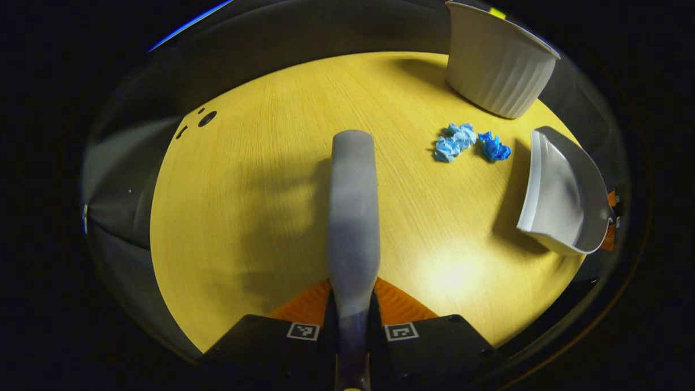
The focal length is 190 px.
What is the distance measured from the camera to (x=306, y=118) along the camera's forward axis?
0.720ft

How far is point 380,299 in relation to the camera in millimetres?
102

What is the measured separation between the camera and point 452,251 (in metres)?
0.139

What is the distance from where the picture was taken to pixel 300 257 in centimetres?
14.6

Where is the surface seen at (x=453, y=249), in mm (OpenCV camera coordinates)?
(96, 56, 139)

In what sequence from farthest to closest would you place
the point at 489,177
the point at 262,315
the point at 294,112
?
1. the point at 294,112
2. the point at 489,177
3. the point at 262,315

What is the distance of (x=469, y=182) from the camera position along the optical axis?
164mm

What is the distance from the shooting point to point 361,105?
22.3cm

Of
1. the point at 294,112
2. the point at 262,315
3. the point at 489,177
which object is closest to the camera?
the point at 262,315

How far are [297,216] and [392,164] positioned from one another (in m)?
0.109

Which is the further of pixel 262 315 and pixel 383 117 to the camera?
pixel 383 117

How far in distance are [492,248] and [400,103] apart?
239mm

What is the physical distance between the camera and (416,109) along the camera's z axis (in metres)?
0.214

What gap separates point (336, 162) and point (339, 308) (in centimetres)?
12.2

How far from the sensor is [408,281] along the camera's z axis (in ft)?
0.433

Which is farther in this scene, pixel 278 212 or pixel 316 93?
pixel 316 93

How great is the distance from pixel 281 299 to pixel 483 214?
21.6 centimetres

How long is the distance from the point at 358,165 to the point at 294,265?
0.109 metres

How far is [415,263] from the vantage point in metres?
0.138

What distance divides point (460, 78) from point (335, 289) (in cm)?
36.7

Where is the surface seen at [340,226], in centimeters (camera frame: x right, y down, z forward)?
(-0.4, 2.3, 11.9)

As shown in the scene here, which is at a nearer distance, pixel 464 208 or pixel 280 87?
pixel 464 208

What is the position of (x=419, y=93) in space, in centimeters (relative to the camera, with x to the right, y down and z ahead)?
(11.2, -18.5, 23.1)
